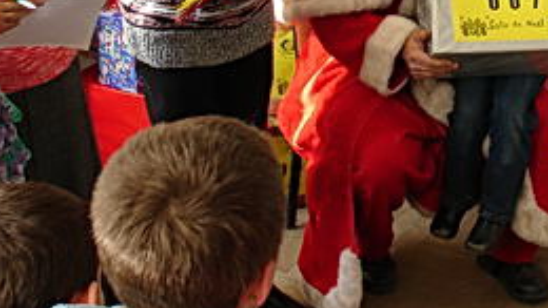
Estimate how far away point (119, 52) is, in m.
4.520
